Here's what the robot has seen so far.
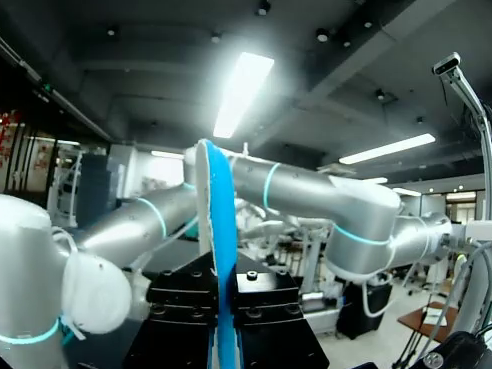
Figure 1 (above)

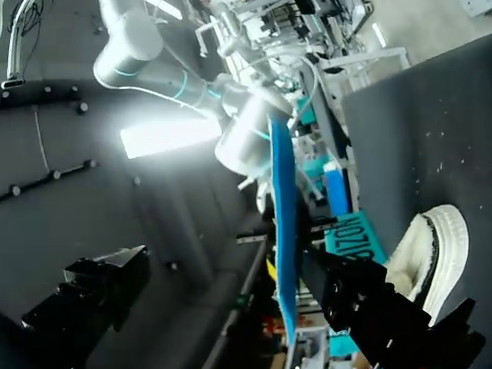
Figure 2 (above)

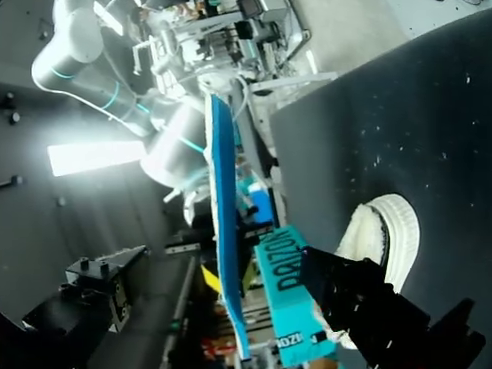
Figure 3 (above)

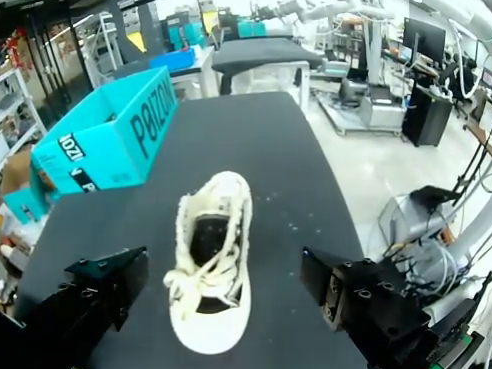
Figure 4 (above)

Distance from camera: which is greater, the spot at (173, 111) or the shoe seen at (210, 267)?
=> In terms of distance to the camera, between the spot at (173, 111) and the shoe seen at (210, 267) the larger belongs to the spot at (173, 111).
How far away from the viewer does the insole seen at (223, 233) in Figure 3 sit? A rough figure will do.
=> The insole seen at (223, 233) in Figure 3 has a depth from the camera of 0.1 meters.
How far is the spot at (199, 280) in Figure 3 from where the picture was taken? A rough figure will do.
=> In camera coordinates, the spot at (199, 280) in Figure 3 has a depth of 4.9 meters.
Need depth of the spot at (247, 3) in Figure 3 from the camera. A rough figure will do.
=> The camera's distance to the spot at (247, 3) in Figure 3 comes out to 1.3 meters.
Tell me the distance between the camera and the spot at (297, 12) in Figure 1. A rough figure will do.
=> The spot at (297, 12) in Figure 1 lies at roughly 1.6 meters from the camera.
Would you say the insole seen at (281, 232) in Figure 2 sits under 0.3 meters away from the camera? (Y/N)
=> Y
